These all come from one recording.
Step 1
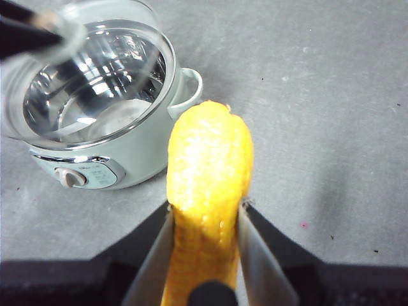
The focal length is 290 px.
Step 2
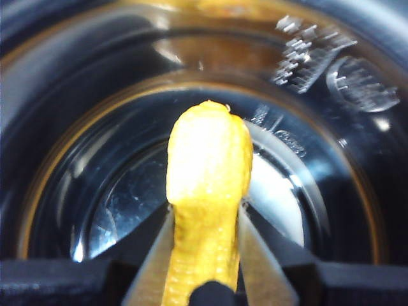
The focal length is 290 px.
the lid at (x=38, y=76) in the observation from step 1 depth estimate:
415 mm.
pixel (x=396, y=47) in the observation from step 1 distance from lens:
514 mm.
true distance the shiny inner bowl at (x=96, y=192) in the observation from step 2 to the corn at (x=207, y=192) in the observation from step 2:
75 mm.
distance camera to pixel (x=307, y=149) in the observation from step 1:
437 mm.
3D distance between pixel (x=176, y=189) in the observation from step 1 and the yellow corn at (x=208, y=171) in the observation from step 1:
16 mm.
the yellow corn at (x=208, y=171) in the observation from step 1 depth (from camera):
118 mm.
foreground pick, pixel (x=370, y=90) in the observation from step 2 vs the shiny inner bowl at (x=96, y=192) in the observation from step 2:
Pixel (x=370, y=90) in the observation from step 2.
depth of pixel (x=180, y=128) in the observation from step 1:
126 mm.
